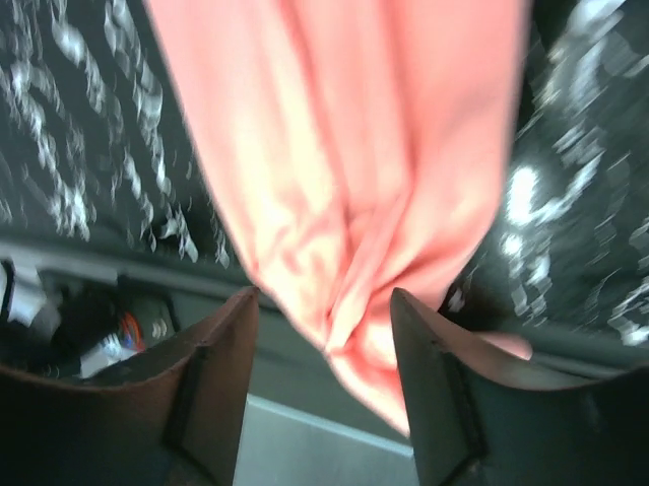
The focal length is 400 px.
Does the spot at x=481, y=415 sit beyond the 3 cm mark from the camera? Reply YES or NO.
=> YES
The spot at x=432, y=47 — depth, in cm? Tell me briefly.
=> Looks like 21 cm.
How much more depth does the spot at x=512, y=310 have than the spot at x=368, y=69, in cm? Answer in a sentence.
=> It's 4 cm farther away.
What is the depth value of the spot at x=160, y=309, in cm? Tell me briefly.
=> Roughly 40 cm.
What is the depth value of the spot at x=272, y=256, in cm? Answer in a sentence.
=> Its depth is about 31 cm.
Can you tell how far the spot at x=115, y=139 is from the camera, in cm? Tell me briefly.
=> Depth: 33 cm.
If you stretched a string from the spot at x=115, y=139 straight to the spot at x=512, y=310, how long would it be, in cm? Tell me briefly.
=> Somewhere around 33 cm.
